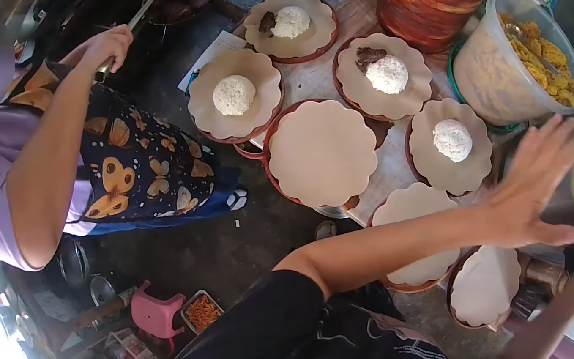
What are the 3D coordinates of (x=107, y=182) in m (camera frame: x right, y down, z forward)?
(-0.388, -0.003, 0.463)

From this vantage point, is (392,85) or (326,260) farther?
(392,85)

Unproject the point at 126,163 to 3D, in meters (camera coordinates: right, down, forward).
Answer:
(-0.361, -0.042, 0.505)

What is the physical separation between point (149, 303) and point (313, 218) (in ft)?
3.675

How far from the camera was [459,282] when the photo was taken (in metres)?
0.515

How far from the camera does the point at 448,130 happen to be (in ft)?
1.699

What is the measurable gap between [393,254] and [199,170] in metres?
0.735

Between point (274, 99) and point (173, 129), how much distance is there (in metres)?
0.384

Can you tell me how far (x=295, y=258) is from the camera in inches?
11.51

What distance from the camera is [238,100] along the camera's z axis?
580 mm

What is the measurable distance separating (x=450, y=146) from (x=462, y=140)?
1.45 inches

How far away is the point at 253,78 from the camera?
2.020ft

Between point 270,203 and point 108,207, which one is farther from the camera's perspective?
point 270,203

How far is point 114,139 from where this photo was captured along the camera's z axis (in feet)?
1.518

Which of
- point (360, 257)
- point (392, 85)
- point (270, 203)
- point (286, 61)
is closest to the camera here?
point (360, 257)

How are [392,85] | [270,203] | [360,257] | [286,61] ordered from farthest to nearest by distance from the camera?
[270,203]
[286,61]
[392,85]
[360,257]

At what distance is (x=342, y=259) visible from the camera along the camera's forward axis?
269 mm

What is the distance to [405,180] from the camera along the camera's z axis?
0.572 m

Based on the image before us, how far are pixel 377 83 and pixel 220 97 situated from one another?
37.2 cm

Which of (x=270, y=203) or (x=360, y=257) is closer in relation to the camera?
(x=360, y=257)

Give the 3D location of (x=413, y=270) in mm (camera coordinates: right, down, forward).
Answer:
(303, 218, 547)

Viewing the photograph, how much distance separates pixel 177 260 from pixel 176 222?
2.263ft

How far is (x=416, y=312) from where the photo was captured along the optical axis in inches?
47.85
